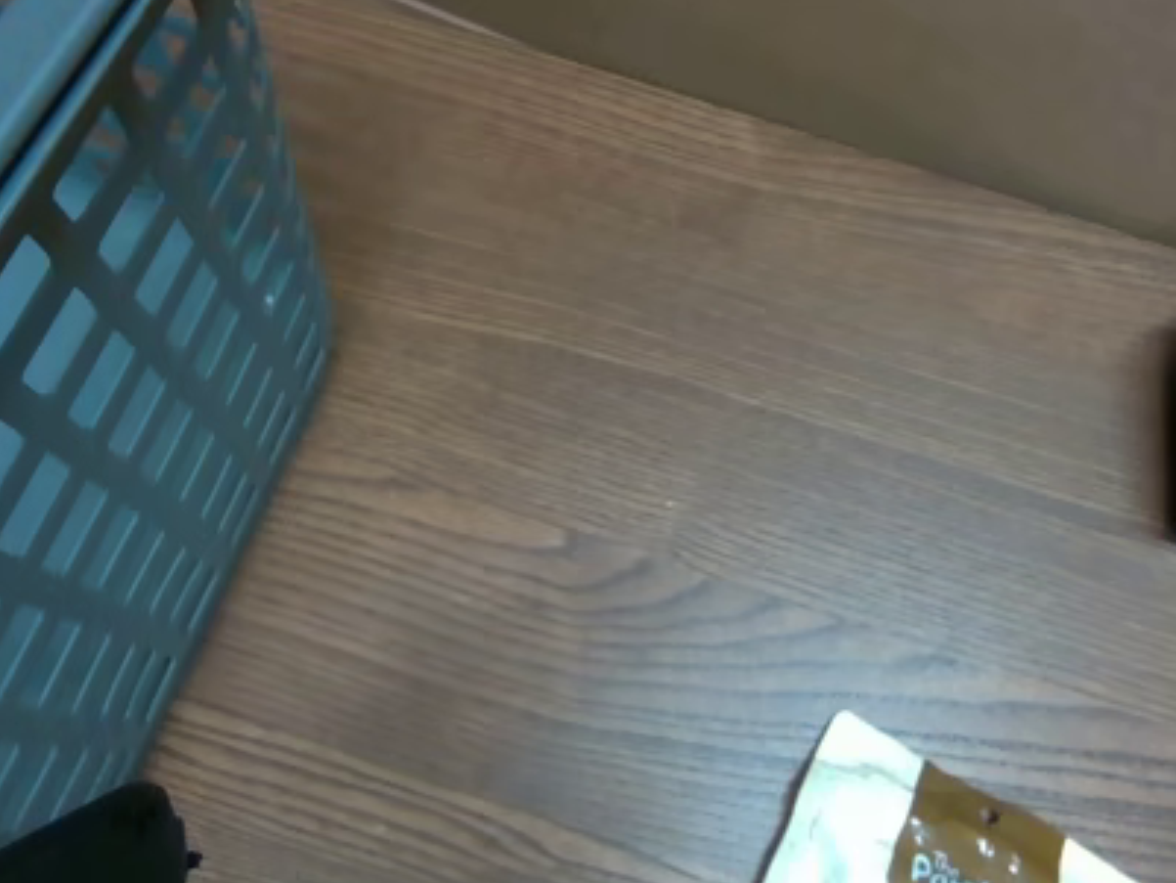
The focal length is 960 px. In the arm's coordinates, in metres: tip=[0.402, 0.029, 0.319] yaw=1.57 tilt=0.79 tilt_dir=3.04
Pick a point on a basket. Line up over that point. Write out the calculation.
Basket: pixel (30, 291)
Where the gripper would land: (593, 828)
Error right in the image ≈ -0.135 m
Error up in the image ≈ 0.113 m
Image right, in the arm's axes = (cos(yaw), sin(yaw)) = (cos(1.57), sin(1.57)) = (0.001, 1.000)
Image up, in the arm's axes = (-sin(yaw), cos(yaw)) = (-1.000, 0.001)
Move = error right × image right + error up × image up = -0.135 × (0.001, 1.000) + 0.113 × (-1.000, 0.001) = (-0.113, -0.135) m
Goal = tip + move = (0.402, 0.029) + (-0.113, -0.135) = (0.289, -0.106) m
Distance to move = √((-0.113)² + (-0.135)²) = 0.176 m
Lined up already (within 0.02 m)? 0.176 ≥ 0.02, so no
